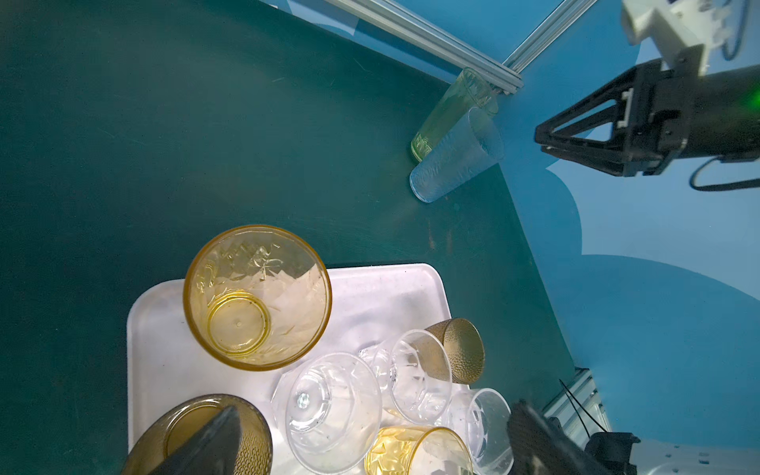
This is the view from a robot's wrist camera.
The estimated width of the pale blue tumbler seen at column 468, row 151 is 7 cm.
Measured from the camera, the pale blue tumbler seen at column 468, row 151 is 38 cm away.
